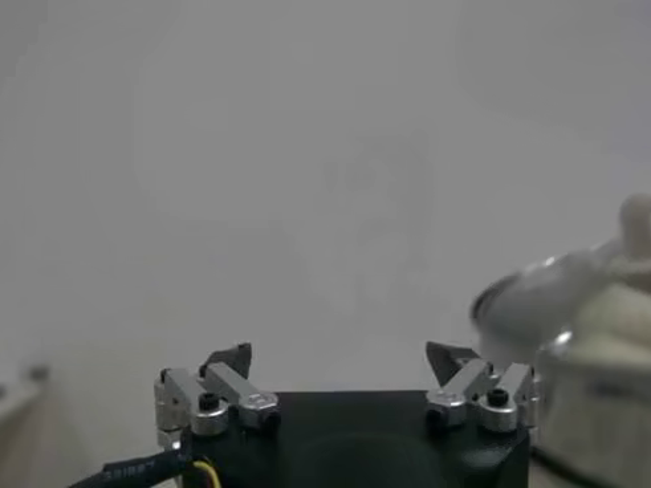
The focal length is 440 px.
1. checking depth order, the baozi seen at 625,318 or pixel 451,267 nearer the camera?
the baozi seen at 625,318
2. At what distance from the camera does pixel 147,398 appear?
575 mm
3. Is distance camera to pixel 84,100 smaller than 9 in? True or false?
false
